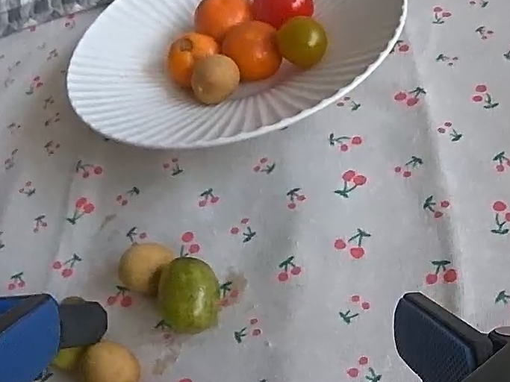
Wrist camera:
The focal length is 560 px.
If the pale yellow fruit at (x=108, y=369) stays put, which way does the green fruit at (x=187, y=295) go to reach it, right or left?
Left
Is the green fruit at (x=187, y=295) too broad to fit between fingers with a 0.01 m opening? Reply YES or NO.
YES
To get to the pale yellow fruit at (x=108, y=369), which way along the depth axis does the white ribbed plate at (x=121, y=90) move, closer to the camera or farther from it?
Closer
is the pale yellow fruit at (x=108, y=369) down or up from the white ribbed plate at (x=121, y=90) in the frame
Down
